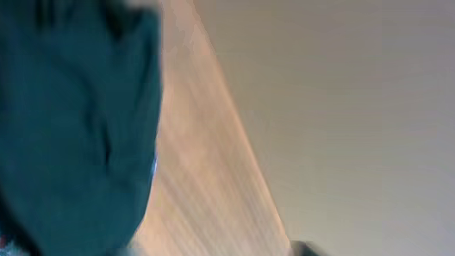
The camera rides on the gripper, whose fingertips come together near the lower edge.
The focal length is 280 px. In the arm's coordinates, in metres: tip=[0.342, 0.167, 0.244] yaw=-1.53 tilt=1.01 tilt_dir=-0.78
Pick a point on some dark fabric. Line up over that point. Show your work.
Dark fabric: at (50, 74)
Where the gripper would land: (7, 218)
Offset right in the picture ~ 0.023 m
Offset up in the picture ~ 0.154 m
Picture right, in the arm's axes = (cos(yaw), sin(yaw)) = (cos(-1.53), sin(-1.53)) = (0.041, -0.999)
Picture up, in the arm's axes = (-sin(yaw), cos(yaw)) = (0.999, 0.041)
Move = offset right * picture right + offset up * picture up = 0.023 * (0.041, -0.999) + 0.154 * (0.999, 0.041) = (0.155, -0.017) m
New position = tip + move = (0.342, 0.167) + (0.155, -0.017) = (0.497, 0.150) m
Length of the move = sqrt(0.155**2 + (-0.017)**2) = 0.156 m
Lined up before moving (within 0.02 m)? 0.156 >= 0.02, so no
